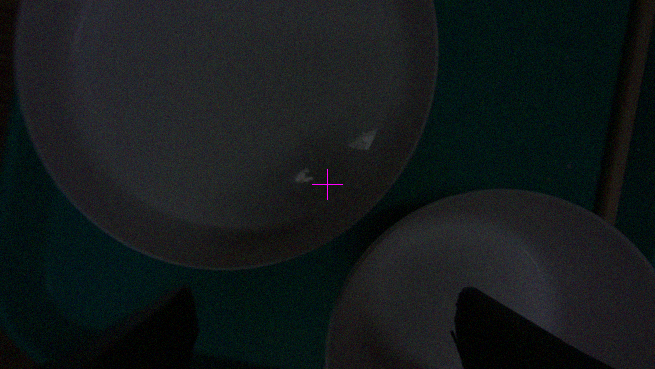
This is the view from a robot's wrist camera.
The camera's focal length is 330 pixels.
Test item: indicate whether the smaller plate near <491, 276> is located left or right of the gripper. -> Right.
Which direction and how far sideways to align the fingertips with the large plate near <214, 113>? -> 5.7 cm to the left or so.
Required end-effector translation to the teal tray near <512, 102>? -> The fingertips need to go 9.1 cm to the right, 4.0 cm up and 9.2 cm forward.
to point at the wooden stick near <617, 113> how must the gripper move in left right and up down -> That's 14.4 cm to the right and 3.5 cm up.
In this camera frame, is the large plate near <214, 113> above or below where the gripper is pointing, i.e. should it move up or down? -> Should be up.
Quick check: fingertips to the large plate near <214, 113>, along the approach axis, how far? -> About 9.6 cm along the axis.
